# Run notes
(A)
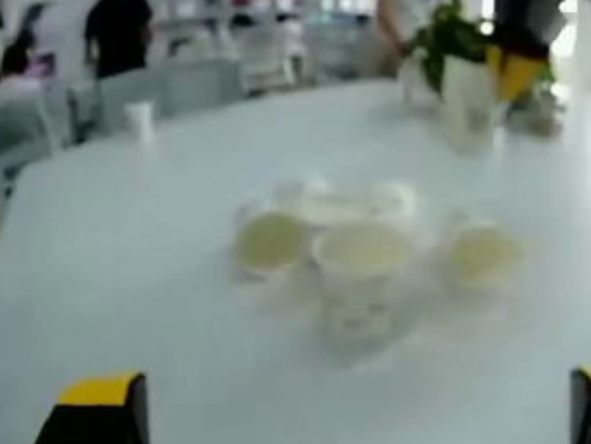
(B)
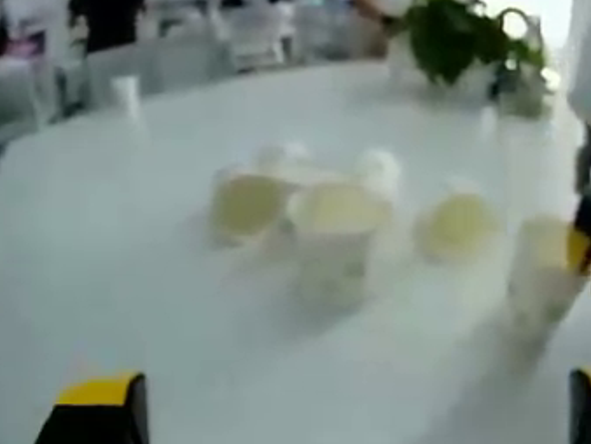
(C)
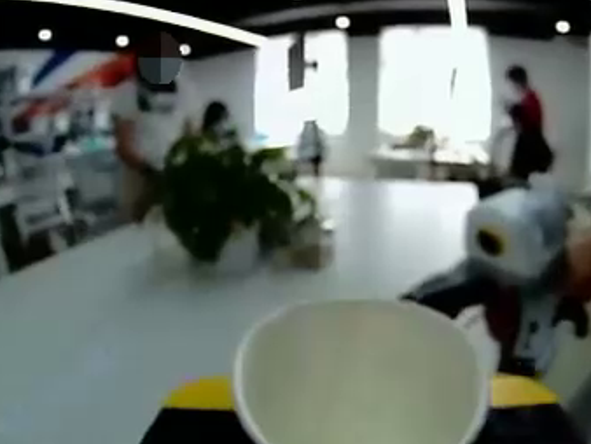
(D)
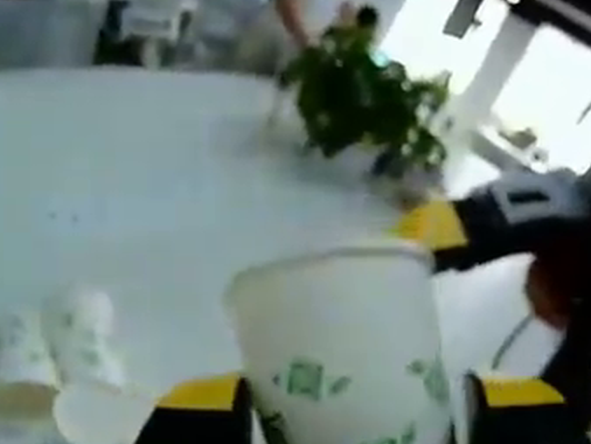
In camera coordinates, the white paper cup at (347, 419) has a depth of 0.082 meters.
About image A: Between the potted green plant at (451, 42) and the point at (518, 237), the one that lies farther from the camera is the potted green plant at (451, 42).
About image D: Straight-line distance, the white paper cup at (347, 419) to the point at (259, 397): 0.027 meters.
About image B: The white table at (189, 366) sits 0.255 meters from the camera.
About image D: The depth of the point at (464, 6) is 1.727 meters.
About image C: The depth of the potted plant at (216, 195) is 0.715 meters.
